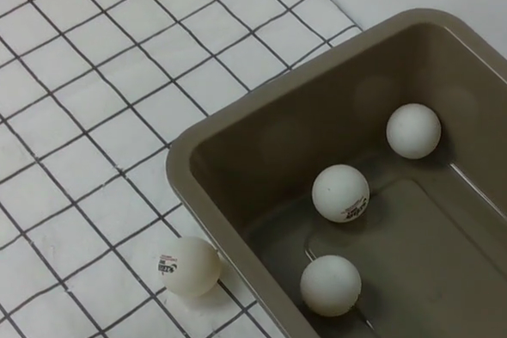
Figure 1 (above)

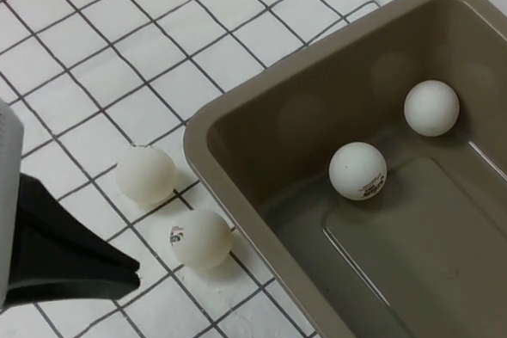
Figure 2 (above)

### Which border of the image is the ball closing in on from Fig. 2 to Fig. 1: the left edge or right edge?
left edge

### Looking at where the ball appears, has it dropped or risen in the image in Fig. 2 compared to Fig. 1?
risen

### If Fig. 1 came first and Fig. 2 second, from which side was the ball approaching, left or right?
left

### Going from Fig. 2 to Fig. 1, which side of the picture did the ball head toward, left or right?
left

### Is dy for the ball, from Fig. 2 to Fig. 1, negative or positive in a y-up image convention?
negative

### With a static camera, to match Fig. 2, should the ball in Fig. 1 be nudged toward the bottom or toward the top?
toward the top

